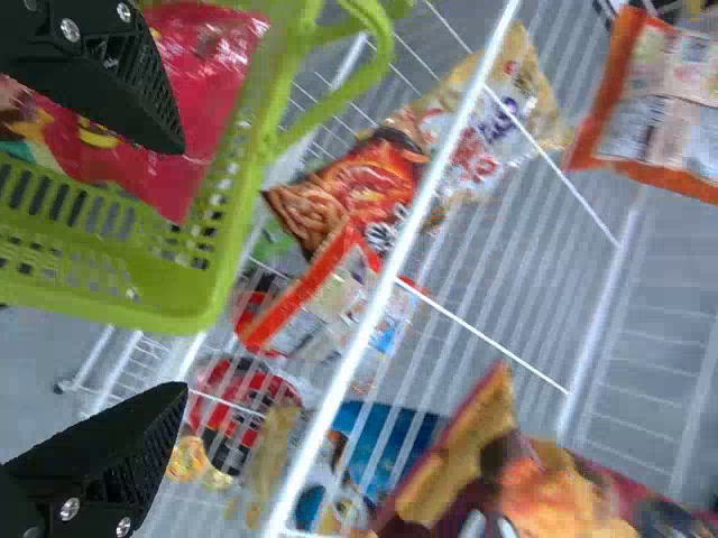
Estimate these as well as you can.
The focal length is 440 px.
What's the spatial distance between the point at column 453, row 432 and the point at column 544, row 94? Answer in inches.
about 16.7 in
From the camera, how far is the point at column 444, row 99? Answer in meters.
about 0.544 m
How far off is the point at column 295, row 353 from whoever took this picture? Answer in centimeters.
about 50.2 cm
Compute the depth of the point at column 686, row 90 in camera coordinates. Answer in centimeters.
about 34.5 cm
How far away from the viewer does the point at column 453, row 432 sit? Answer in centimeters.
about 31.8 cm
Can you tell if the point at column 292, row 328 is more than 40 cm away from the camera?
yes
